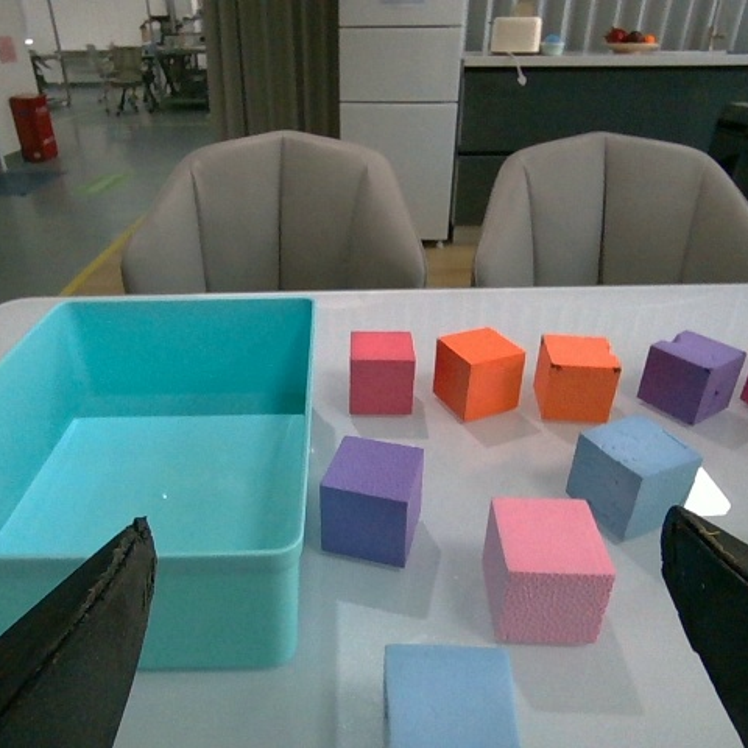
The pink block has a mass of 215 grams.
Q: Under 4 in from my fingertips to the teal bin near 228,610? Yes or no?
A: no
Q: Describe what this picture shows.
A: A gripper reaches over a white table with a teal bin and several coloured blocks on it, with two chairs and a kitchen-like area behind.
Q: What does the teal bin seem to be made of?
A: It seems to be made of plastic.
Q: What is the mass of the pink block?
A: The pink block has a mass of 215 grams.
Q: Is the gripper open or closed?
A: The gripper is open.
